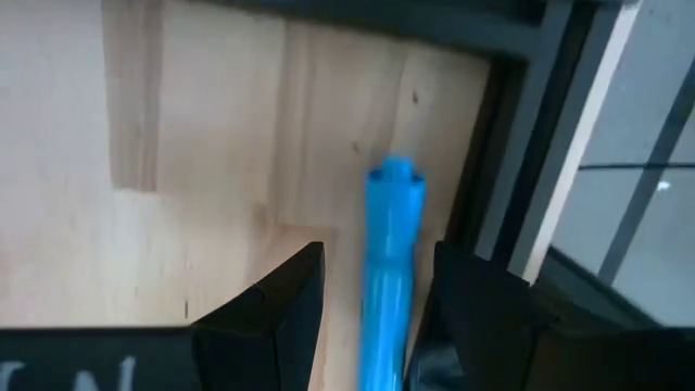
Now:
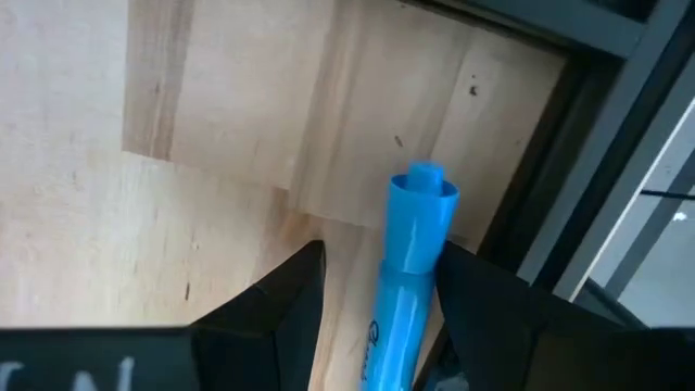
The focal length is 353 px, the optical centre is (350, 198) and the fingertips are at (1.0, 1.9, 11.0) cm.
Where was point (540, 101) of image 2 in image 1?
[475, 98]
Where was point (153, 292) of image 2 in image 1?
[154, 310]
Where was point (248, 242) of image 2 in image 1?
[235, 257]
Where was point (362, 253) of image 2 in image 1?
[340, 251]
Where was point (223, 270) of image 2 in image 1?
[216, 284]
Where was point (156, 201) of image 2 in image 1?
[148, 230]
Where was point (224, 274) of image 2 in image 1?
[217, 286]
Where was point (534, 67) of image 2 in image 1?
[465, 71]
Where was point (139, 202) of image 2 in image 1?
[133, 233]
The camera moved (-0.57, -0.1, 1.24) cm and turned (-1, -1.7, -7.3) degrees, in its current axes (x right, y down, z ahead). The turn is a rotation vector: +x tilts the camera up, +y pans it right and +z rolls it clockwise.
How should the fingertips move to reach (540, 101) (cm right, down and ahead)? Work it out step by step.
Same point in image 1: (475, 98)
Lens distortion: small
Without the rotation = (475, 98) rotated by (1, 1.7, 7.3) degrees = (500, 108)
Shift in x = 500 - 540 = -40 px
Pixels from centre = 500 - 350 = 150 px
Depth = (focal length * move right - pixels from centre * move ahead) / shift = (353 * (-0.57) - 150 * 1.24) / (-40) = (-201.21 - 186) / (-40) = -387.21 / (-40) = 9.7 cm
Right of the camera = (x - centre x) * depth / focal length = (540 - 350) * 9.7 / 353 = 5.2 cm
Down from the camera = (y - centre y) * depth / focal length = (101 - 198) * 9.7 / 353 = -2.7 cm
From the fingertips = (right, down, depth) - fingertips = (5.2, -2.7, 9.7) - (1.0, 1.9, 11.0) = (4.2, -4.6, -1.3) cm
Would closing now pinch that exact spot? no
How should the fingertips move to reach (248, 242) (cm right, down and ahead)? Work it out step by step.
Same point in image 1: (235, 257)
Lens distortion: small
Without the rotation = (235, 257) rotated by (1, 1.7, 7.3) degrees = (241, 236)
Shift in x = 241 - 248 = -7 px, too small to triangulate
Depth: about 10.4 cm
Right of the camera = (x - centre x) * depth / focal length = (248 - 350) * 10.4 / 353 = -3.0 cm
Down from the camera = (y - centre y) * depth / focal length = (242 - 198) * 10.4 / 353 = 1.3 cm
From the fingertips = (right, down, depth) - fingertips = (-3.0, 1.3, 10.4) - (1.0, 1.9, 11.0) = (-4.0, -0.6, -0.6) cm
Would closing now pinch that exact spot? maybe
